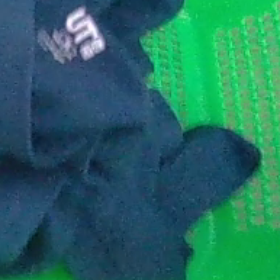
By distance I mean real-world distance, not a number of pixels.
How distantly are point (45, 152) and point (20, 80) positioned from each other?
3.7cm

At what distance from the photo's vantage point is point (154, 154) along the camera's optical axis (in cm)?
34.3

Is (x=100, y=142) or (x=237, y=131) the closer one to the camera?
(x=100, y=142)

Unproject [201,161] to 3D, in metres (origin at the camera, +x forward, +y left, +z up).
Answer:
(0.359, -0.035, -0.013)

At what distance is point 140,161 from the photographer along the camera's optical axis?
330 millimetres

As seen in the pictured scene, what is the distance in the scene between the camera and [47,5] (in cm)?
26.6

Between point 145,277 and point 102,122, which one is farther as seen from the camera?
point 145,277

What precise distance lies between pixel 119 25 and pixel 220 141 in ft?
0.310

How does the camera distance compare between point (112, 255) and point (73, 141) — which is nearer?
point (73, 141)

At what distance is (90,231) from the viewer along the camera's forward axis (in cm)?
30.4

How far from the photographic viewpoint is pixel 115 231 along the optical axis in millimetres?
311

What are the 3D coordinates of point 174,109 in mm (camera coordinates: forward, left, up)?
(394, -22, 21)

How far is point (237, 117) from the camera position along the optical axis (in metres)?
0.381

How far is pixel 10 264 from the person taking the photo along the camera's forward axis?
263 mm

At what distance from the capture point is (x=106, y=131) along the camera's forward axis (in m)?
0.272

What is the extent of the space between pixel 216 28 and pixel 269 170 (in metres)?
0.104

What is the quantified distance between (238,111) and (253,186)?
49mm
